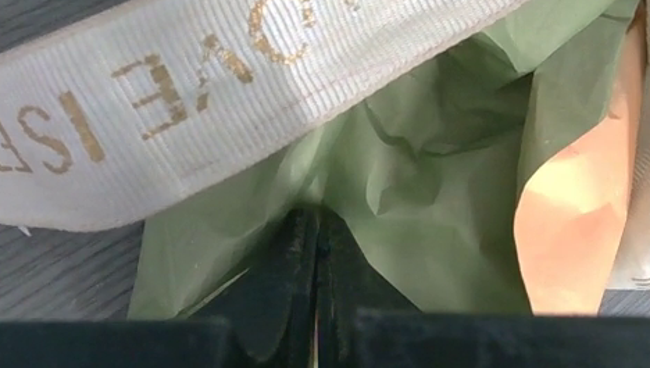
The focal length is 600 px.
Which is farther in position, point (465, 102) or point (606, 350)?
point (465, 102)

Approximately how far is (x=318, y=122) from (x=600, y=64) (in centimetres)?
6.3

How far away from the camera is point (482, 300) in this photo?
0.130 metres

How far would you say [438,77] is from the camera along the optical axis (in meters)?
0.130

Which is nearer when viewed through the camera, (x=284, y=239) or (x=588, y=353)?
(x=588, y=353)

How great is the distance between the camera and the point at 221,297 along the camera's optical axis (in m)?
0.092

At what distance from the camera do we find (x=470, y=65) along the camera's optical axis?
0.409 feet

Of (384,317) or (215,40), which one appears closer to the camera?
(384,317)

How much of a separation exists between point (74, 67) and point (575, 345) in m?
0.066

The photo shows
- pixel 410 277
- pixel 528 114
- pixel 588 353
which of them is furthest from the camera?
pixel 410 277

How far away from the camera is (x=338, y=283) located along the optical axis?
3.86 inches

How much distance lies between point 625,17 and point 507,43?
1.06 inches

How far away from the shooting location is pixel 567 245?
0.392ft

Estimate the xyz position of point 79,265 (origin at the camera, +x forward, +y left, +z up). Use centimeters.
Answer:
(13.3, 5.4, -1.8)

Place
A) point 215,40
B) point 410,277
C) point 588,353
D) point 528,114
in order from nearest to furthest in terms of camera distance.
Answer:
point 588,353 < point 215,40 < point 528,114 < point 410,277

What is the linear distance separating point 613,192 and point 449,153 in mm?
34

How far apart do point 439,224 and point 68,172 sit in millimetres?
79

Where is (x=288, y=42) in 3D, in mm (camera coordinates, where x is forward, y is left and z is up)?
(75, 5, 18)

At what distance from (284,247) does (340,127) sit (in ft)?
0.104

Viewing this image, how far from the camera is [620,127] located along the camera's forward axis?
0.117 metres

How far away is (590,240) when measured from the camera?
121 millimetres

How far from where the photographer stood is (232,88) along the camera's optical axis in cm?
7.6

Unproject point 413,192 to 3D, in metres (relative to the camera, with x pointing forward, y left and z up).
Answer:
(0.136, -0.020, -0.002)
